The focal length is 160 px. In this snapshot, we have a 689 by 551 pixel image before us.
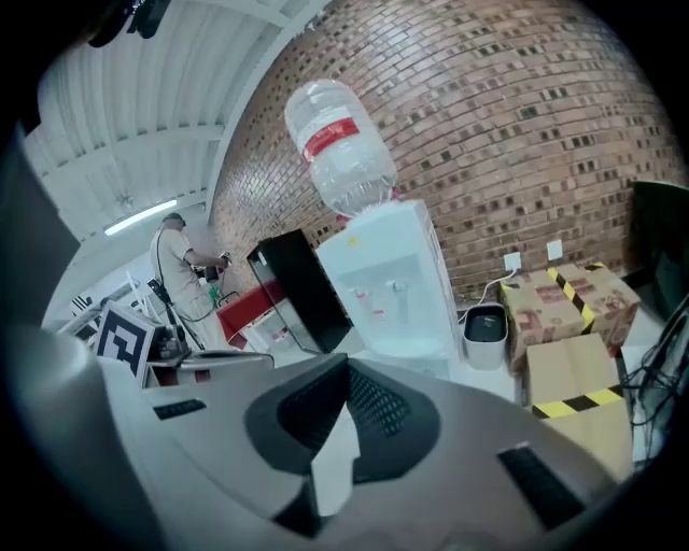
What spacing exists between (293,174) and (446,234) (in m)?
1.11

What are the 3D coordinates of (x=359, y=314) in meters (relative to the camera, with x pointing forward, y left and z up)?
(0.496, -0.040, -0.125)

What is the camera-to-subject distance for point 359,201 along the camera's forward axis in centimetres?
41.1

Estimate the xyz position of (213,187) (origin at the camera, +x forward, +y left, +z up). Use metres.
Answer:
(1.949, 2.087, 1.374)

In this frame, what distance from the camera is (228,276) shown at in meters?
3.35

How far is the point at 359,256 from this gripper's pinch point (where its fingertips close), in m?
0.30

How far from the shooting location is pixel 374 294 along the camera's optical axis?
42.3 cm

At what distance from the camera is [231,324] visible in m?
1.08

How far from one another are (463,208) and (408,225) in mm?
589

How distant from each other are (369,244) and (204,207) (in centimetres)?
387.0

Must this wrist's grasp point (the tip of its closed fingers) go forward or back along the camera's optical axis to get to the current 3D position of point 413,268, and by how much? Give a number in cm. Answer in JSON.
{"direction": "forward", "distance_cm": 23.0}

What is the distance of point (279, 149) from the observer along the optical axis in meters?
1.02

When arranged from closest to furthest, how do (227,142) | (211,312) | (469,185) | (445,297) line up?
(445,297) < (469,185) < (211,312) < (227,142)

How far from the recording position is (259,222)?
158.7cm

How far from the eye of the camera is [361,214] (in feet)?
1.43

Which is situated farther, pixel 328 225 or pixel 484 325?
pixel 328 225

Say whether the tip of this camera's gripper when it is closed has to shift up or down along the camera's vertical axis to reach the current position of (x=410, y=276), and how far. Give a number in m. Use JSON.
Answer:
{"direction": "up", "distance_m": 0.050}

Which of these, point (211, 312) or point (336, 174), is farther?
point (211, 312)

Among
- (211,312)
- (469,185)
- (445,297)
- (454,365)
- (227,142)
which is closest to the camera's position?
(445,297)

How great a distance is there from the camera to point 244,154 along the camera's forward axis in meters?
1.24

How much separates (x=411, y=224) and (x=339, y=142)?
0.26 meters

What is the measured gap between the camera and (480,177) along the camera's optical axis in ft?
1.74

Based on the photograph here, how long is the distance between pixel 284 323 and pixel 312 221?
2.981ft

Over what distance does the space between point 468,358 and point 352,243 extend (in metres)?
0.78

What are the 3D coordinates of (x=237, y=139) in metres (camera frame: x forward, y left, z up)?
(1.199, 1.132, 1.412)

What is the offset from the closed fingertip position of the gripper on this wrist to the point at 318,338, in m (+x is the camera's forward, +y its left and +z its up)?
(1.076, 0.208, -0.435)

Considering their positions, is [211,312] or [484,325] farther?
[211,312]
